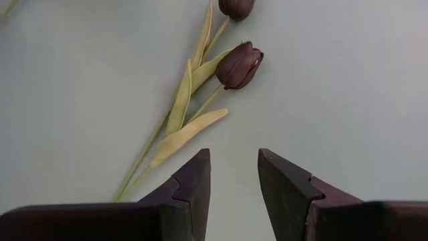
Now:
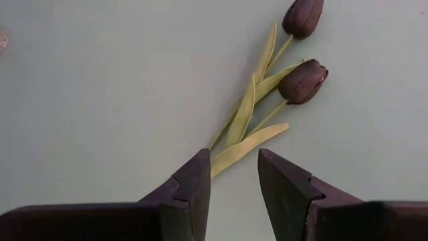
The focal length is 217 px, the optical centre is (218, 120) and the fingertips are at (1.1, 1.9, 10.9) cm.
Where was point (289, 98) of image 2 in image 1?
[224, 83]
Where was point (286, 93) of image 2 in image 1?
[221, 78]
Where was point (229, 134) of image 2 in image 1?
[169, 123]
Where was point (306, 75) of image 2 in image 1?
[238, 59]
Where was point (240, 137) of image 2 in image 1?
[179, 125]
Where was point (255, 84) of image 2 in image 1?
[191, 70]
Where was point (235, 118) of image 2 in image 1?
[173, 107]
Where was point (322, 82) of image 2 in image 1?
[257, 65]
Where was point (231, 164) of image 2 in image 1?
[173, 152]
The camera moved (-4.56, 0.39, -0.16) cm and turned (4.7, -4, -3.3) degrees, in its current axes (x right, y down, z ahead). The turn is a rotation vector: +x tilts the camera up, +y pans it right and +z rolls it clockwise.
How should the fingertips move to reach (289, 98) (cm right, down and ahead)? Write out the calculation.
Same point in image 1: (224, 83)
Lens distortion: small
Corrected for the turn = (224, 83) rotated by (-4.7, 4, 3.3) degrees = (241, 102)
Parallax in x = 241 − 289 = -48 px
Pixels from centre = 241 − 218 = 23 px
Depth = (focal length × move right − pixels from centre × move ahead) ÷ parallax = (217 × (-4.56) − 23 × (-0.16)) ÷ (-48) = (-989.52 − (-3.68)) ÷ (-48) = -985.84 ÷ (-48) = 20.5 cm
Right of the camera = (x − centre x) × depth ÷ focal length = (289 − 218) × 20.5 ÷ 217 = 6.7 cm
Down from the camera = (y − centre y) × depth ÷ focal length = (98 − 120) × 20.5 ÷ 217 = -2.1 cm
From the fingertips = (right, down, depth) − fingertips = (6.7, -2.1, 20.5) − (1.1, 1.9, 10.9) = (5.6, -4.0, 9.6) cm
Would closing now pinch that exact spot? no
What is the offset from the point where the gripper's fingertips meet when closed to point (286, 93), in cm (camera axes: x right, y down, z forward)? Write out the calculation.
Same point in image 1: (221, 78)
Lens distortion: small
Corrected for the turn = (221, 78) rotated by (-4.7, 4, 3.3) degrees = (238, 97)
Parallax in x = 238 − 286 = -48 px
Pixels from centre = 238 − 218 = 20 px
Depth = (focal length × move right − pixels from centre × move ahead) ÷ parallax = (217 × (-4.56) − 20 × (-0.16)) ÷ (-48) = (-989.52 − (-3.2)) ÷ (-48) = -986.32 ÷ (-48) = 20.5 cm
Right of the camera = (x − centre x) × depth ÷ focal length = (286 − 218) × 20.5 ÷ 217 = 6.4 cm
Down from the camera = (y − centre y) × depth ÷ focal length = (93 − 120) × 20.5 ÷ 217 = -2.6 cm
From the fingertips = (right, down, depth) − fingertips = (6.4, -2.6, 20.5) − (1.1, 1.9, 10.9) = (5.3, -4.5, 9.6) cm
Would closing now pinch that exact spot? no
